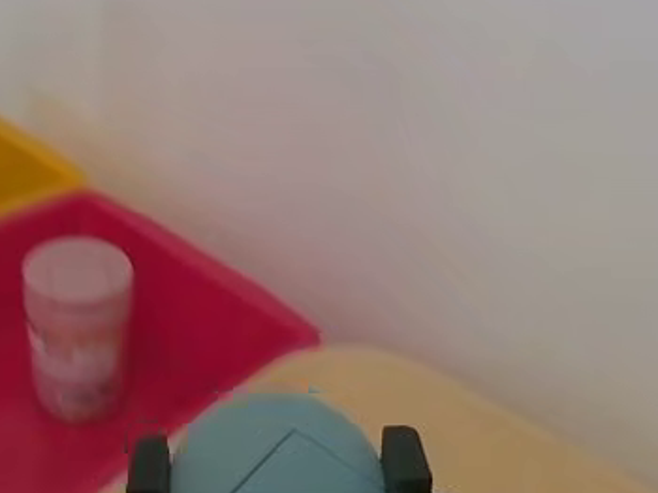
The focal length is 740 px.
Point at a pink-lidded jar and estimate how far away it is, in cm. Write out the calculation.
Pixel: (74, 275)
Opposite edges: (78, 236), (78, 420)
Span in the image = 420 - 236 = 184 px
Physical span ≈ 8.9 cm
Depth = focal length * physical span / span in the image = 740 * 8.9 / 184 = 35.8 cm
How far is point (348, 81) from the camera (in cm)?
35.3
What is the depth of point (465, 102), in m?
0.314
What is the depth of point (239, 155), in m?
0.422
